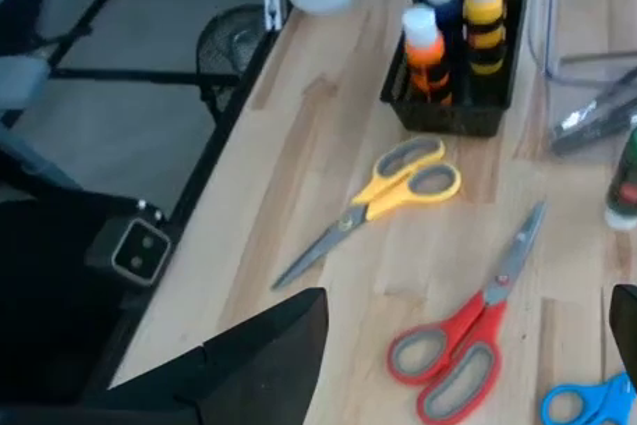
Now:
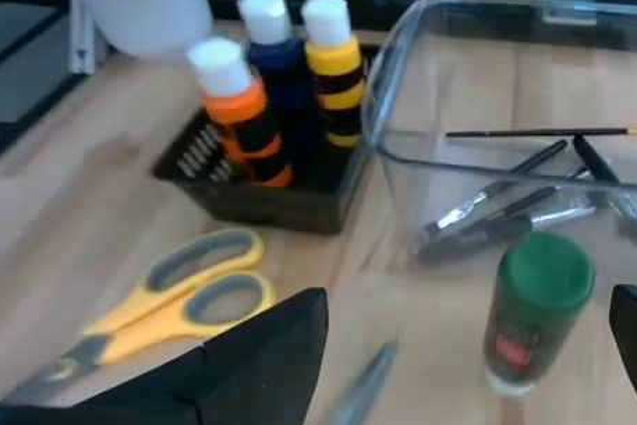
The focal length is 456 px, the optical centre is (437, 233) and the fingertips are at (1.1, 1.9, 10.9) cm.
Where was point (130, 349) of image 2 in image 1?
[381, 210]
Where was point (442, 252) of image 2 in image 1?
[571, 144]
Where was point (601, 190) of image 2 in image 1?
out of view
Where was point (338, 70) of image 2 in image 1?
[489, 19]
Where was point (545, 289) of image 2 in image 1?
out of view
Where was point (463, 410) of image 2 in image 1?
[590, 240]
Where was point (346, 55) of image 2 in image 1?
[496, 7]
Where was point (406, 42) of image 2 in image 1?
out of view
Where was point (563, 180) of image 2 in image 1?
out of view
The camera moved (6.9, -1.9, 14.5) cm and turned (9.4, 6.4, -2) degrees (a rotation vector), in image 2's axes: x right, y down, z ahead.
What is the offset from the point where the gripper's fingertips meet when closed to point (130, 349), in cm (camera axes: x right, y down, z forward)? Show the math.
Same point in image 1: (381, 210)
Lens distortion: small
With the camera's turn undone = (381, 210) rotated by (-9.4, -6.4, 2) degrees = (327, 283)
Parallax in x = 327 − 130 = 197 px
Pixels from centre = 327 − 437 = -110 px
Depth = (focal length × move right − pixels from centre × move ahead) / parallax = (456 × 6.9 − (-110) × 14.5) / 197 = (3146.4 − (-1595)) / 197 = 4741.4 / 197 = 24.1 cm
Right of the camera ≈ -16.5 cm
Down from the camera ≈ 6.2 cm
Offset = (right, down, depth) − fingertips = (-16.5, 6.2, 24.1) − (1.1, 1.9, 10.9) = (-17.6, 4.3, 13.2) cm
Is that point where the fingertips would close? no
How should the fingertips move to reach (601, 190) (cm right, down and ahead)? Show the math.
Same point in image 1: out of view, so can't triangulate
Estimated depth ≈ 18.3 cm
Right of the camera = (x − centre x) × depth / focal length = (601 − 437) × 18.3 / 456 = 6.6 cm
Down from the camera = (y − centre y) × depth / focal length = (190 − 233) × 18.3 / 456 = -1.7 cm
Offset = (right, down, depth) − fingertips = (6.6, -1.7, 18.3) − (1.1, 1.9, 10.9) = (5.5, -3.6, 7.4) cm
Is that point where the fingertips would close? no
